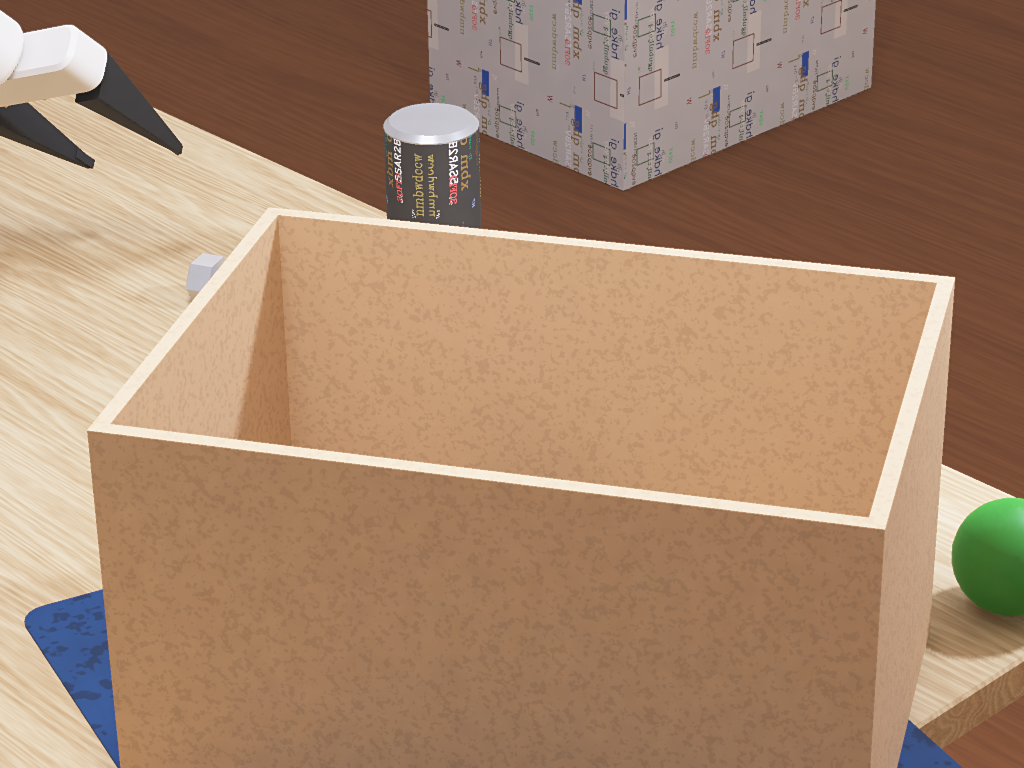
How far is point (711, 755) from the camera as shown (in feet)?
4.248

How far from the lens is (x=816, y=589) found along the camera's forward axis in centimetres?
123.7

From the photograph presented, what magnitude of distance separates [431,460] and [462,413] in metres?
0.038

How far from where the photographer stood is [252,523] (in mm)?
1301

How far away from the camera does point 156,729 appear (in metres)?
1.376

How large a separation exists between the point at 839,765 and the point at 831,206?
2.428 metres

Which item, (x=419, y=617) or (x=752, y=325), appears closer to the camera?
(x=419, y=617)

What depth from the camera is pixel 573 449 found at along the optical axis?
1.534 meters

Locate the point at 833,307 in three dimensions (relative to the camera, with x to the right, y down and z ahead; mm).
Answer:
(170, -41, 1451)

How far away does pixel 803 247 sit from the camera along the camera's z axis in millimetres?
3544

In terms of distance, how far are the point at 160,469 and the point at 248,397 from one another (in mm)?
202

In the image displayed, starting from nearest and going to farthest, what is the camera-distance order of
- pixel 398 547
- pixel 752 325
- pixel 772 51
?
pixel 398 547 → pixel 752 325 → pixel 772 51

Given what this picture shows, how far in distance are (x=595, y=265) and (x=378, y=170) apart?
2324 mm

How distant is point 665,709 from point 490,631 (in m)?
0.090

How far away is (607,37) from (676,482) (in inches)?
84.80

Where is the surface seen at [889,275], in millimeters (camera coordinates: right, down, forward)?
(198, -57, 1436)

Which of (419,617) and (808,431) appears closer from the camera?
(419,617)

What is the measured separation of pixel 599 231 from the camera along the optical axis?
3595mm

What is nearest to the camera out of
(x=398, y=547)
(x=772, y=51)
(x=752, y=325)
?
(x=398, y=547)

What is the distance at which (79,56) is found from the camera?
5.810ft

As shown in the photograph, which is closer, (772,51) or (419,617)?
(419,617)

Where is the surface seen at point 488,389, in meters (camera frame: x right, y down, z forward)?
(-0.013, 0.003, 1.530)

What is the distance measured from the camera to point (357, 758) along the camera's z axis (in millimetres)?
1352
